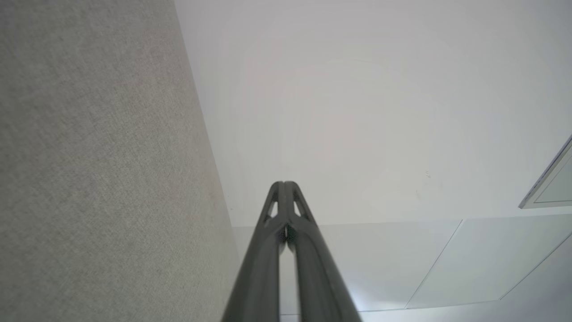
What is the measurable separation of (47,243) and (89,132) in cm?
7.8

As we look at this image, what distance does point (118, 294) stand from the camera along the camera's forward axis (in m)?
0.181

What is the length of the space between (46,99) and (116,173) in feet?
0.243

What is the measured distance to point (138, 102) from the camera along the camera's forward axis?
8.24 inches

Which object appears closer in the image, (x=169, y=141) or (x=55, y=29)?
(x=55, y=29)

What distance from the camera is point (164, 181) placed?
24.5 cm

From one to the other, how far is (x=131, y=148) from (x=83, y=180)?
5.2 cm

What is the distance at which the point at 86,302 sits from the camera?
15.3 centimetres

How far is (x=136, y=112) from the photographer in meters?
0.207

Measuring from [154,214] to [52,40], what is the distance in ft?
0.548

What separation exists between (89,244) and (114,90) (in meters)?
0.123

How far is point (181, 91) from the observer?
29.1cm

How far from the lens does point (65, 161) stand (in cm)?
14.1

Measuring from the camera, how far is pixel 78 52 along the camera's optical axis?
0.149m

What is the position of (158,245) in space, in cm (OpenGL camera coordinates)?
(-13.3, -9.9, -23.0)

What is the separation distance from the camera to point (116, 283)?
0.179 m

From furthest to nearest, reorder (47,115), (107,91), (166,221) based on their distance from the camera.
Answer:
(166,221) > (107,91) > (47,115)

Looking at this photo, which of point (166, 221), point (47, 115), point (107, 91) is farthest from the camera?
point (166, 221)

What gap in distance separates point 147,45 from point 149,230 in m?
0.191

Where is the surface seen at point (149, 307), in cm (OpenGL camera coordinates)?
(-13.5, -15.8, -21.5)

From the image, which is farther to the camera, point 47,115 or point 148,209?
point 148,209

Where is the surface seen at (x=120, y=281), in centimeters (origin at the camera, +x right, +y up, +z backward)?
(-14.0, -11.2, -18.3)

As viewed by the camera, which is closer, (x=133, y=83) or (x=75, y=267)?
(x=75, y=267)
